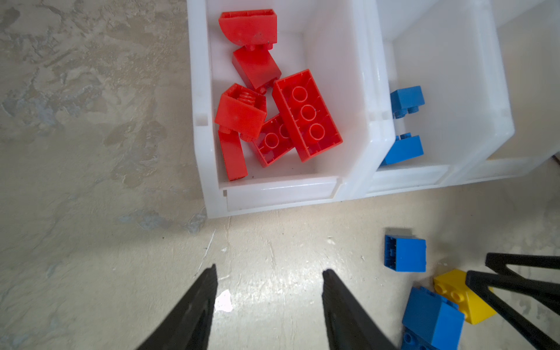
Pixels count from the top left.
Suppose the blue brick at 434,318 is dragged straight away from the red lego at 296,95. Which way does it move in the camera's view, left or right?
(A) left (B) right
B
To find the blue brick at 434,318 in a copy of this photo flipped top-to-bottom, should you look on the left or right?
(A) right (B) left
A
